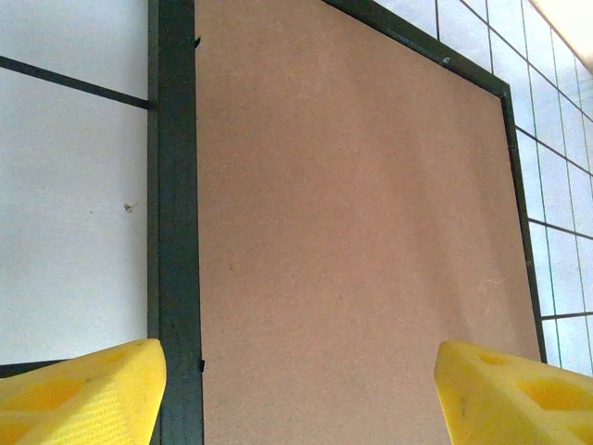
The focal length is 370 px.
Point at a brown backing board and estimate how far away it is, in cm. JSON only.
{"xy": [361, 245], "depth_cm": 21.8}
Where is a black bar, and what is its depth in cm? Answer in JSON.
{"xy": [173, 285], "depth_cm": 14.0}
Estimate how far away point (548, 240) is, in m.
0.402
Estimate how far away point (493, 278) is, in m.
0.307
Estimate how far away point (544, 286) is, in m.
0.379
